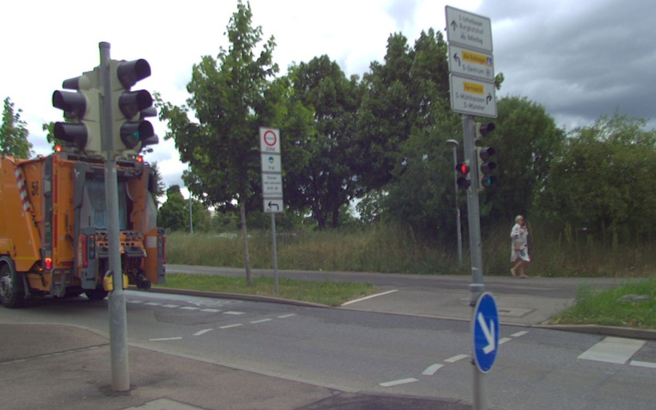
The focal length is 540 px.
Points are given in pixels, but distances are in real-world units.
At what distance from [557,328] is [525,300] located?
243 centimetres

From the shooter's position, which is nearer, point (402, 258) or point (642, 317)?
point (642, 317)

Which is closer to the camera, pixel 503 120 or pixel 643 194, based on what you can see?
pixel 643 194

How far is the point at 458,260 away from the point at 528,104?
534 centimetres

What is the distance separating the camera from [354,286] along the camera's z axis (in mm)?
14081

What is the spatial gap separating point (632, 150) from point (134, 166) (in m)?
13.3

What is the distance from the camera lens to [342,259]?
19339 millimetres

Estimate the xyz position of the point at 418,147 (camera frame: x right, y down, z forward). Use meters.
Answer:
(3.23, -1.99, 19.80)

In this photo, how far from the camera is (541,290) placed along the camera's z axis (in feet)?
40.5

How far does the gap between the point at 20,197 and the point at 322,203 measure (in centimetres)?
1696

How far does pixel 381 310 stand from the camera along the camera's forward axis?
10.5 metres

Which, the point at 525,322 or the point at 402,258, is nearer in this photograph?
the point at 525,322

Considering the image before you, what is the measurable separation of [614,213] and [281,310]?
11.6 meters

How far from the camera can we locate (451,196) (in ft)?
56.4

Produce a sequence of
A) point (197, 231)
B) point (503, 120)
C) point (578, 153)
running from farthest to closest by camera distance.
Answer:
1. point (197, 231)
2. point (503, 120)
3. point (578, 153)

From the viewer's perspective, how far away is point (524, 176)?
17342 millimetres

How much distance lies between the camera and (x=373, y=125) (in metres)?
22.6

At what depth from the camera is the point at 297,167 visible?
1444 cm

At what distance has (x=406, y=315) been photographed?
992 centimetres

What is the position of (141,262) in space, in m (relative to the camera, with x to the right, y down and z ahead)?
(-4.10, 1.22, 11.66)

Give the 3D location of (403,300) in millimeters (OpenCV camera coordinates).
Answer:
(1601, 1982, 11599)

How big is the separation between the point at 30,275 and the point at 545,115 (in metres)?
15.3

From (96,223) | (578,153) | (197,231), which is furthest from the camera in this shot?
(197,231)
